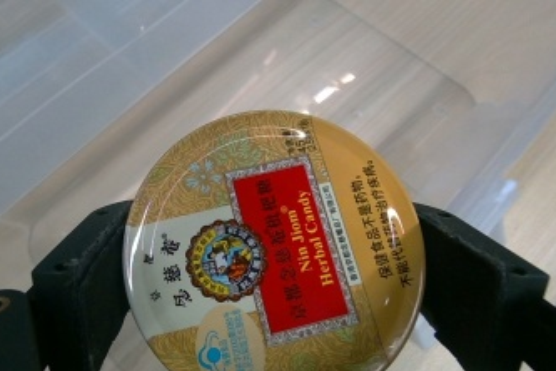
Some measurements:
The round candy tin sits three inches from the camera.
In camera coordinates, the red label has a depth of three inches.
